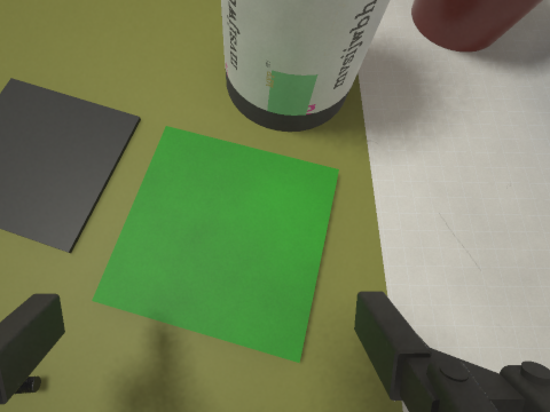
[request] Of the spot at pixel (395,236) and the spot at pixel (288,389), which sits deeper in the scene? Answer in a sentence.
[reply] My answer is the spot at pixel (395,236).
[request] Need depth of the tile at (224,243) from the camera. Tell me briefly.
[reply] Close to 153 millimeters.
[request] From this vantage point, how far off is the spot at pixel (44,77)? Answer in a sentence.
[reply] The depth is 182 millimeters.
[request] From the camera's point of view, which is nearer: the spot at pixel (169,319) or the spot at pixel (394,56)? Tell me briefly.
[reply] the spot at pixel (169,319)
